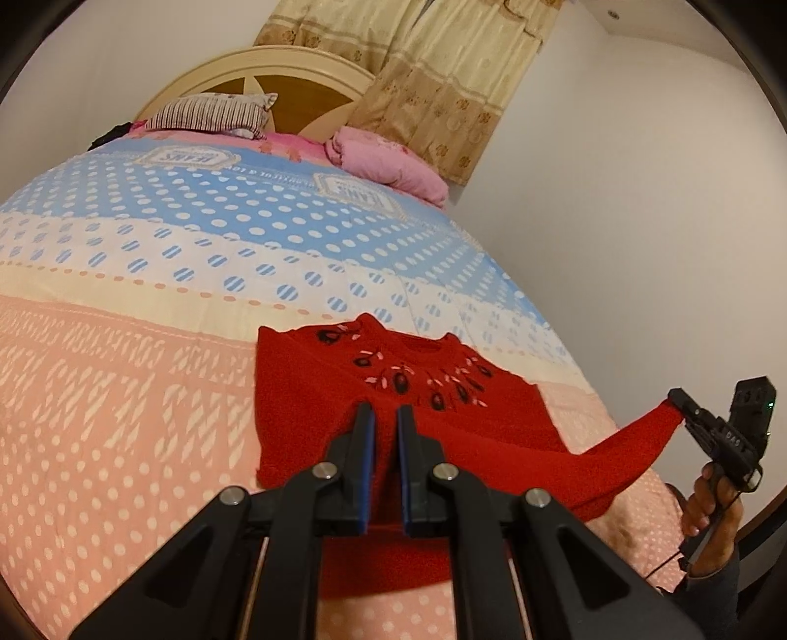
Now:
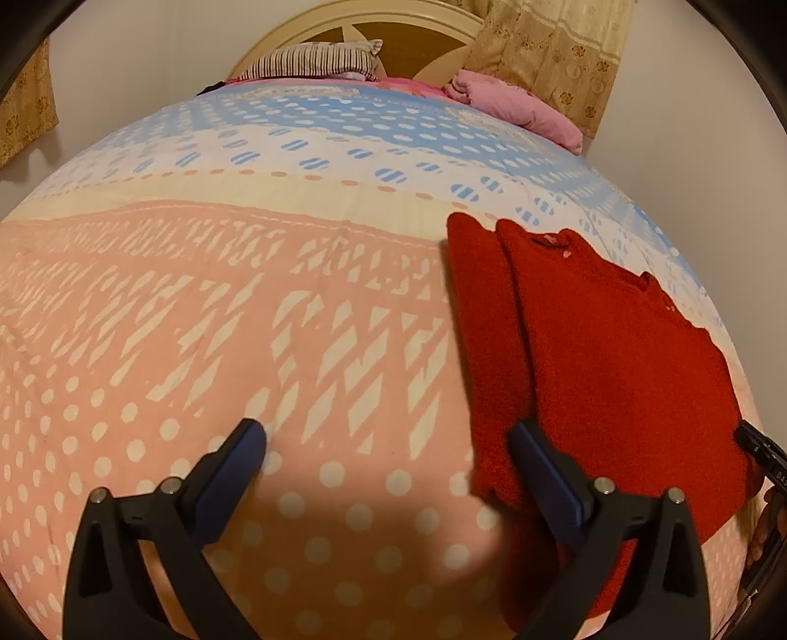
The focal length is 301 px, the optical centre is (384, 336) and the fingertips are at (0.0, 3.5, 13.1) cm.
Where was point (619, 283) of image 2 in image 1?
[404, 353]
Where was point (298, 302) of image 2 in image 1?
[174, 391]
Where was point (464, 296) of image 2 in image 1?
[259, 388]
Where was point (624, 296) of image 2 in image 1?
[406, 365]
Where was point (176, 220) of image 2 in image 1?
[98, 327]
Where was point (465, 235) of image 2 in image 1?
[264, 345]
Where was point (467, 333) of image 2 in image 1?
[259, 407]
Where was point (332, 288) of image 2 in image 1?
[191, 381]
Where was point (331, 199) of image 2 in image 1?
[193, 311]
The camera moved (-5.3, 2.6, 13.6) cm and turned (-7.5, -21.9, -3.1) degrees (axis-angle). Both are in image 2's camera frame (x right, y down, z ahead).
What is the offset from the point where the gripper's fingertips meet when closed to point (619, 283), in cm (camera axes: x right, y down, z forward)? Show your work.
Same point in image 1: (404, 353)
Lens distortion: too large to triangulate
Depth by eye ~ 21.6 cm
Right of the camera ~ 22.0 cm
Down from the camera ~ -5.0 cm
From the fingertips = (right, down, depth) - fingertips = (22.0, -5.0, 21.6) - (0.0, 3.5, 13.1) = (22.0, -8.5, 8.5) cm
Between the fingers? no
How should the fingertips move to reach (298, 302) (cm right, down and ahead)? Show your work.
Same point in image 1: (174, 391)
Lens distortion: too large to triangulate
Depth by eye ~ 14.5 cm
Right of the camera ~ -4.3 cm
Down from the camera ~ -1.7 cm
From the fingertips = (right, down, depth) - fingertips = (-4.3, -1.7, 14.5) - (0.0, 3.5, 13.1) = (-4.3, -5.2, 1.4) cm
Between the fingers? no
